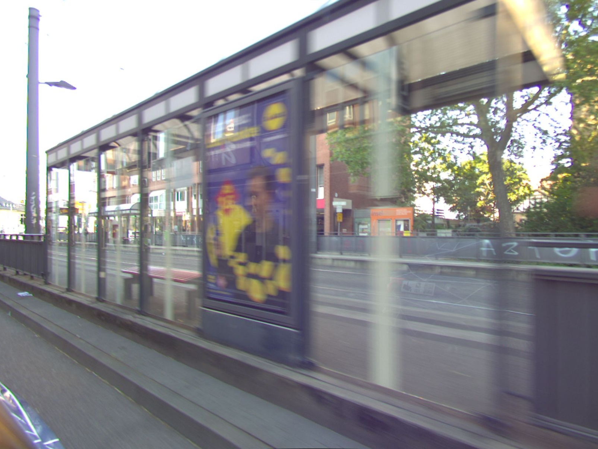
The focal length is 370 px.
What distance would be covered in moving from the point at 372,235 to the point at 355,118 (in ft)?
2.45

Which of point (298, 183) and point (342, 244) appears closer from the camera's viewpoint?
point (342, 244)

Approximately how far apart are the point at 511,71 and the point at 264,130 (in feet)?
6.02

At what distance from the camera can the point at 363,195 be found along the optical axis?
94.5 inches

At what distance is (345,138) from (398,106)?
0.39 meters

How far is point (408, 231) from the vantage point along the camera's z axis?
225 cm

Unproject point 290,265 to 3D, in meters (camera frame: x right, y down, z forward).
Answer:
(-0.32, 1.53, 14.58)

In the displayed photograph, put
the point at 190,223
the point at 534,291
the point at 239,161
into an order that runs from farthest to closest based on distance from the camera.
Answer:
the point at 190,223 > the point at 534,291 > the point at 239,161

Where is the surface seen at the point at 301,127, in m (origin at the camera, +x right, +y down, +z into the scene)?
(0.02, -0.70, 2.76)

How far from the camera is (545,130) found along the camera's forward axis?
2010 cm

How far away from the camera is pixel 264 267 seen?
537 inches

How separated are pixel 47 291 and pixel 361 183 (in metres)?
6.60

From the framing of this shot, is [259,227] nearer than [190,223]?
Yes

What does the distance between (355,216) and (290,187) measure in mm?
670

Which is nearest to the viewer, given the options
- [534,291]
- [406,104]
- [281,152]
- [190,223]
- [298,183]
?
[406,104]

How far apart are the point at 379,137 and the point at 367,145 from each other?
3.5 inches

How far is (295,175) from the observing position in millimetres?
2785

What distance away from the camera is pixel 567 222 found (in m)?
18.5

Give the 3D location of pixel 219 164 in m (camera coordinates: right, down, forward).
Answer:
(-0.73, -0.54, 3.48)

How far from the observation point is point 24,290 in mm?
7884

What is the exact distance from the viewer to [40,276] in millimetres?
7479

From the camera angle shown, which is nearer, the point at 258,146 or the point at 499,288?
the point at 258,146

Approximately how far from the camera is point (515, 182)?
1.79 m
